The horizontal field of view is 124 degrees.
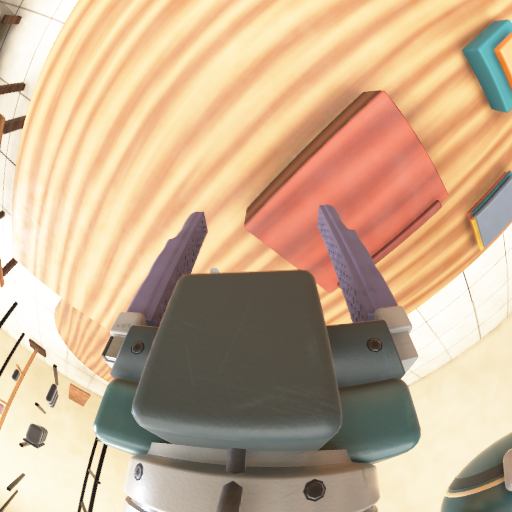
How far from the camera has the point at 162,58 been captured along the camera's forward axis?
0.649 ft

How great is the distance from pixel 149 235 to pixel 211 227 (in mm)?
104

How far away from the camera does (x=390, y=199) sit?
0.238 meters

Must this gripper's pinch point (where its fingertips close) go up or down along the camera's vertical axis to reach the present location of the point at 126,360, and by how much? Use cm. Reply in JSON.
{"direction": "down", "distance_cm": 5.7}

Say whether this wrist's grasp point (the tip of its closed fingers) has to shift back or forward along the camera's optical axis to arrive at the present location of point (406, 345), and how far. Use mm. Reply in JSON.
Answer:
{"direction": "back", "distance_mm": 103}

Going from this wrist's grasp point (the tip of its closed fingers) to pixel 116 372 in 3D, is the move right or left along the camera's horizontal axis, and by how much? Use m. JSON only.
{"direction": "left", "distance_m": 0.043}

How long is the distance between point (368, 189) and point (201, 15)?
28.7 centimetres

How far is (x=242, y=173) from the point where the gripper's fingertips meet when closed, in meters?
0.146

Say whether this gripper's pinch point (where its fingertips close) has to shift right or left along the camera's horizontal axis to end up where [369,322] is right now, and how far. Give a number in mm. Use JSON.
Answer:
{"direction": "right", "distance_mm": 29}

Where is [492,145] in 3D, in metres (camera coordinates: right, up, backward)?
(0.392, 0.183, -0.217)

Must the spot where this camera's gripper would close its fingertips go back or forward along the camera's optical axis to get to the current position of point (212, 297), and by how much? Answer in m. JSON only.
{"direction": "back", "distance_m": 0.121}

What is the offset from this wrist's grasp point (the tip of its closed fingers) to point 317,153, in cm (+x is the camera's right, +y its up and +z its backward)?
(5.8, 7.6, -5.0)

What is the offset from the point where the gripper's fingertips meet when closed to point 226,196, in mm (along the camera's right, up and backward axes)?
(-43, 52, -140)

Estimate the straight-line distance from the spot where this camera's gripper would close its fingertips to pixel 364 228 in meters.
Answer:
0.158

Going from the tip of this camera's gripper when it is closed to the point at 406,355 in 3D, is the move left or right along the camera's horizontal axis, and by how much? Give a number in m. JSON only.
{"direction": "right", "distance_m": 0.044}

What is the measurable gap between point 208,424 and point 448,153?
403mm

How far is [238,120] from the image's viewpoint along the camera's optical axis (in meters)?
0.248

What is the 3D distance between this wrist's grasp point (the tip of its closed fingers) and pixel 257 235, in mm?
107

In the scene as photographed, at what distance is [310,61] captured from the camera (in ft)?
0.660

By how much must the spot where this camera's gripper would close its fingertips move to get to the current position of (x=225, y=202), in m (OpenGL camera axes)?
(-0.045, 0.045, -0.145)
